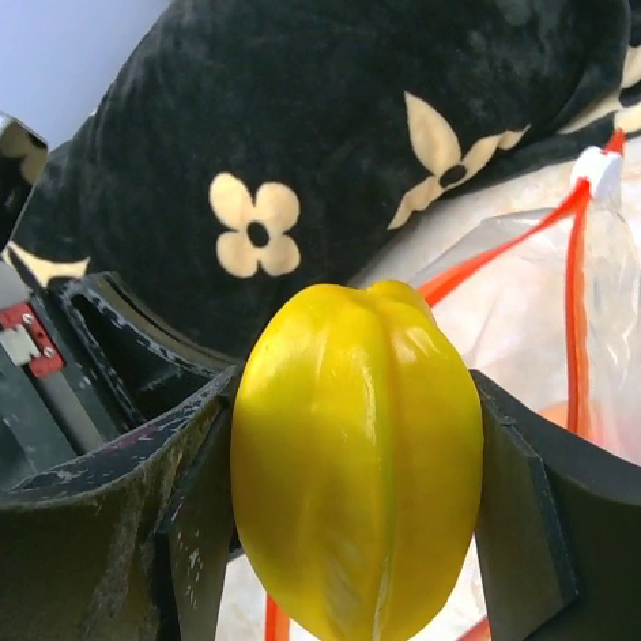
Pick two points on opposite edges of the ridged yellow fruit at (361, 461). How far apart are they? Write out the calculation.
Physical size: about 5.4 cm
Opposite edges: (230, 461), (482, 461)
Size in the image = 482 - 230 = 252 px
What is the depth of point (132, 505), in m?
0.082
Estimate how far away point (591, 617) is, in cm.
7.6
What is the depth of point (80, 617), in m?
0.067
